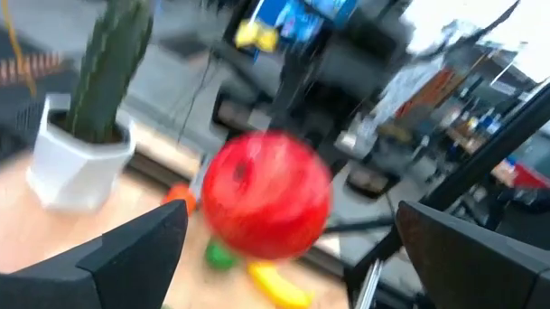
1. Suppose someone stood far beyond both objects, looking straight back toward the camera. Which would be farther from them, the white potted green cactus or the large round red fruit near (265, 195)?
The large round red fruit.
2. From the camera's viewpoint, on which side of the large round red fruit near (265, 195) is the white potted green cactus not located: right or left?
Right.
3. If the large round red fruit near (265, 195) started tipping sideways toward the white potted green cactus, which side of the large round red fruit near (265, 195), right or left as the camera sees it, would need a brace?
Left.
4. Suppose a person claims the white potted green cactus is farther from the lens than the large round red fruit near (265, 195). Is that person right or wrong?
Right.
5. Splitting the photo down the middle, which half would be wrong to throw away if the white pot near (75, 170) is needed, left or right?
Left.
